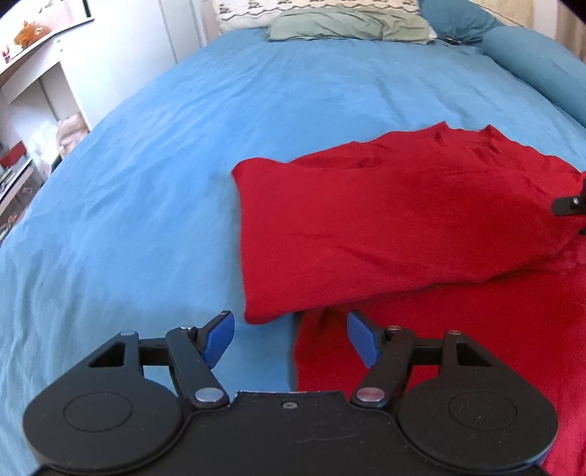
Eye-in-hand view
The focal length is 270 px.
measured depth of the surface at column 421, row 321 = 15 cm
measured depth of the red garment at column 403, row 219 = 19 cm
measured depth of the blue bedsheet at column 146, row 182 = 26 cm
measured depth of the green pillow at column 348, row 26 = 71 cm
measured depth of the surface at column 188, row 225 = 21 cm
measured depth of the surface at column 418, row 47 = 63 cm
